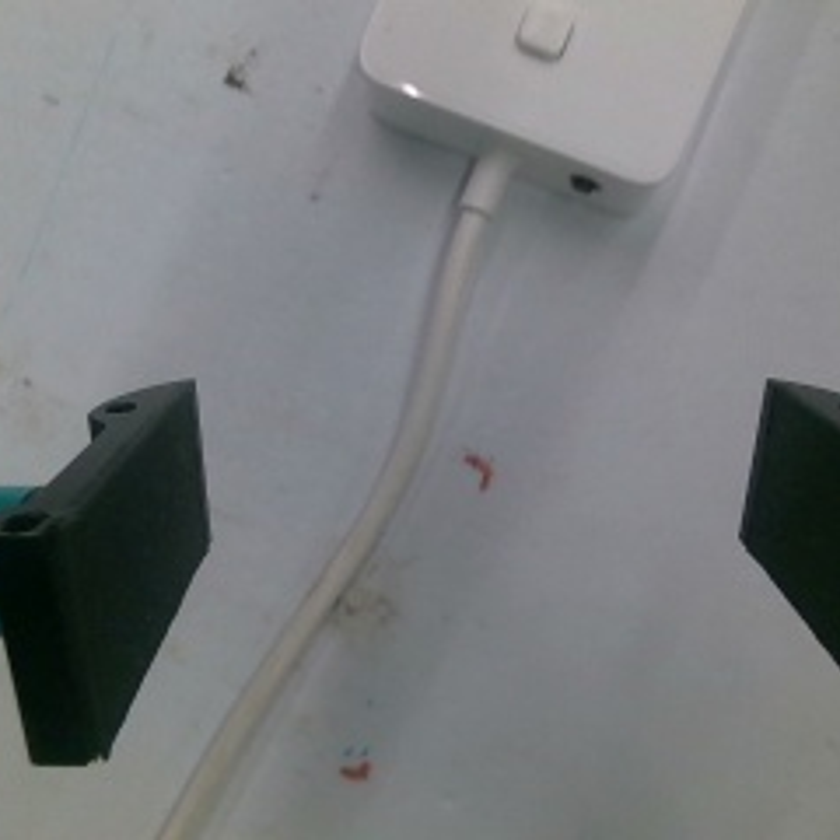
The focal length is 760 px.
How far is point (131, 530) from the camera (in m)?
0.087
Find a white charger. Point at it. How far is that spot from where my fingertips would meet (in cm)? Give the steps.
Where the fingertips would meet: at (474, 470), depth ~ 11.4 cm
White charger: at (572, 82), depth ~ 18.8 cm
Forward = object depth - fingertip depth = 18.8 - 11.4 = 7.4 cm
Right of the fingertips ~ 3.1 cm
Down from the fingertips ~ -9.1 cm
Straight-line distance = sqrt(forward**2 + right**2 + down**2) = sqrt(7.4**2 + 3.1**2 + (-9.1)**2) = 12.1 cm
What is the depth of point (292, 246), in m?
0.224
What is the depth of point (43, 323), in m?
0.231
